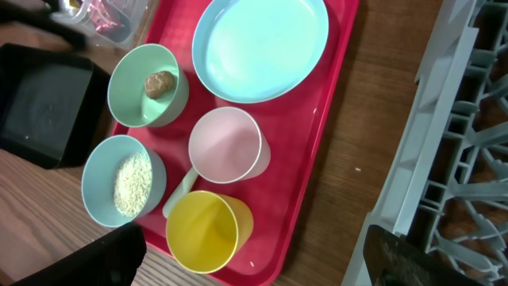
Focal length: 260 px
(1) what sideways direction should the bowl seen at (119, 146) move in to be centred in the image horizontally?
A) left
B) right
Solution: B)
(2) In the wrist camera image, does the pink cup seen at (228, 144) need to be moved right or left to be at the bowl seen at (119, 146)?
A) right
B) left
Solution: B)
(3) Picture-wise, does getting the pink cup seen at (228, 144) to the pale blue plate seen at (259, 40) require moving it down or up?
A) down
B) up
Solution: B)
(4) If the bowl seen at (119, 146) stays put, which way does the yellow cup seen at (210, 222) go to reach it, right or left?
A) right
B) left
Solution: B)
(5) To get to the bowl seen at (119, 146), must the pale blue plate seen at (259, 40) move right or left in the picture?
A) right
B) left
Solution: B)
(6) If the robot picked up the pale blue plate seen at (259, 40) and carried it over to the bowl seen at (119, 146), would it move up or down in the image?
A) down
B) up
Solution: A)
